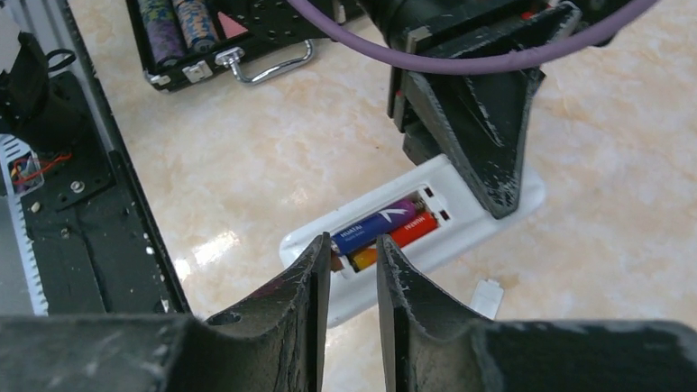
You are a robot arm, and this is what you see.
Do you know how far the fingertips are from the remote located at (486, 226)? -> 7.0 centimetres.
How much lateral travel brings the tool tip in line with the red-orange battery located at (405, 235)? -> Right: 2.3 centimetres.
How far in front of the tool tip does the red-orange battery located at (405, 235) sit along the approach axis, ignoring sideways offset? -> 1.9 centimetres.
